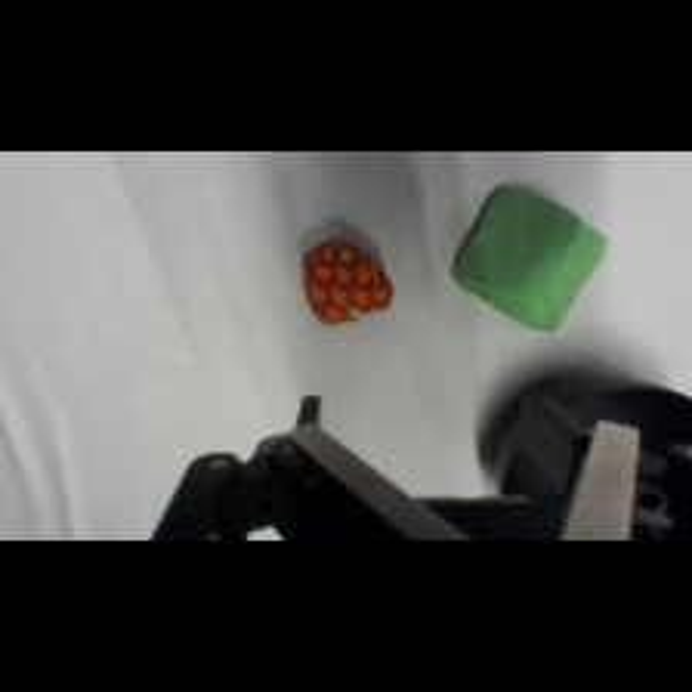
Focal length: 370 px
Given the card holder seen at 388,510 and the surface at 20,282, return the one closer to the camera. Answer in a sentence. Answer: I can't tell, because I don't see any card holder.
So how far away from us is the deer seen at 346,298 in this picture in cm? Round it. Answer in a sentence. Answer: This photo doesn't show any deer.
Locate a green block and estimate the distance from the camera (cm). Answer: 529,257, 26 cm
